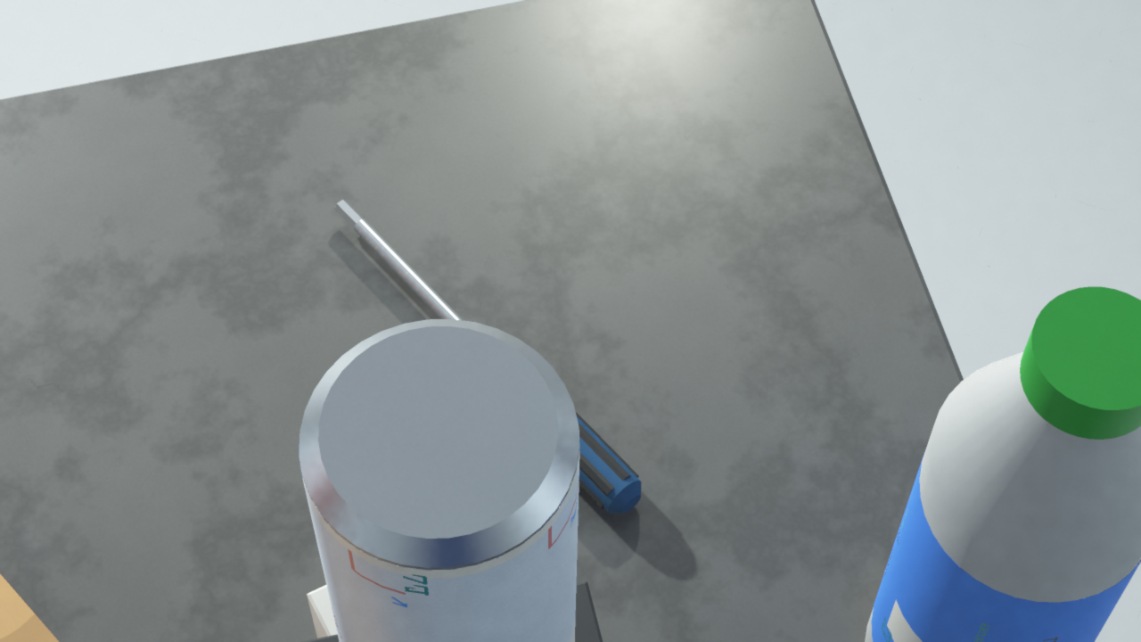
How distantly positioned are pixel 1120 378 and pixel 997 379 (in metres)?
0.038

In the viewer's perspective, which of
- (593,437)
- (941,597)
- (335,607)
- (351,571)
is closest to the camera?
(351,571)

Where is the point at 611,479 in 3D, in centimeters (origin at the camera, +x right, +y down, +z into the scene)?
(1.2, 4.5, 60.1)

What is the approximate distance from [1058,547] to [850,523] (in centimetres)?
14.4

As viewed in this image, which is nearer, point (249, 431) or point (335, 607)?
point (335, 607)

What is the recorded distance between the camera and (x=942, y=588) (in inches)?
19.92

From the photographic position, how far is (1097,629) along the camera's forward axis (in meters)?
0.520

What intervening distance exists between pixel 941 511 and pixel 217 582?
8.62 inches

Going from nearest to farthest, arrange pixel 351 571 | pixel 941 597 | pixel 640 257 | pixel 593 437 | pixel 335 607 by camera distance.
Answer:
pixel 351 571 → pixel 335 607 → pixel 941 597 → pixel 593 437 → pixel 640 257

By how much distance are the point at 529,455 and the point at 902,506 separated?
24.4 centimetres

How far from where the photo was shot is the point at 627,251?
2.153ft

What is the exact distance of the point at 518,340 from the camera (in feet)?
1.344

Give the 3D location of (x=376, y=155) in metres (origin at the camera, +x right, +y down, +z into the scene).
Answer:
(-0.062, -0.053, 0.674)

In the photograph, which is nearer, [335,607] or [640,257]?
[335,607]

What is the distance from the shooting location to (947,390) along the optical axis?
2.074ft

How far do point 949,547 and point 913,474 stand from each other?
0.420ft

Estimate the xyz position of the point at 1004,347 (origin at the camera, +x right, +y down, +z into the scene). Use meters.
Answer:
(0.334, 0.020, 1.627)

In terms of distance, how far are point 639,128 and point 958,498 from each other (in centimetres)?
23.6

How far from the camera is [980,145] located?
172.4 centimetres

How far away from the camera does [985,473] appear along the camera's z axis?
1.540ft

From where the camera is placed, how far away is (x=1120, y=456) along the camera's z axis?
45.6 cm

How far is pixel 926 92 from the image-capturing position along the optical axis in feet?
5.745
